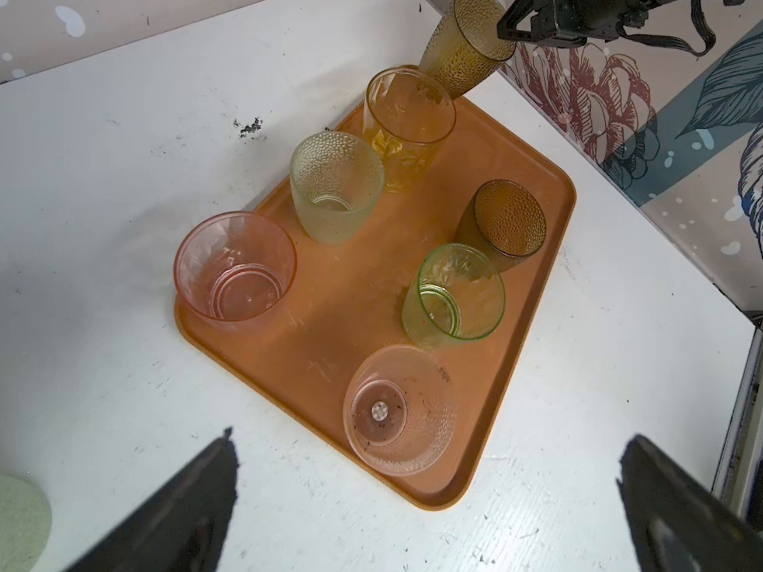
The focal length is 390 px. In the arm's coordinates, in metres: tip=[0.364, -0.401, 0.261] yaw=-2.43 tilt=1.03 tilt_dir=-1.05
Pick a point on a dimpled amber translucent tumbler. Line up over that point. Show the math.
Dimpled amber translucent tumbler: at (461, 52)
Spot straight below the gripper: (323, 473)
Error right in the picture ≈ 0.076 m
Error up in the picture ≈ 0.323 m
Picture right, in the arm's axes = (cos(yaw), sin(yaw)) = (cos(-2.43), sin(-2.43)) = (-0.757, -0.653)
Picture up, in the arm's axes = (-sin(yaw), cos(yaw)) = (0.653, -0.757)
Move = error right * picture right + error up * picture up = 0.076 * (-0.757, -0.653) + 0.323 * (0.653, -0.757) = (0.153, -0.294) m
Goal = tip + move = (0.364, -0.401) + (0.153, -0.294) = (0.517, -0.695) m
Distance to move = sqrt(0.153^2 + (-0.294)^2) = 0.331 m
Lined up already (within 0.02 m)? 0.331 >= 0.02, so no
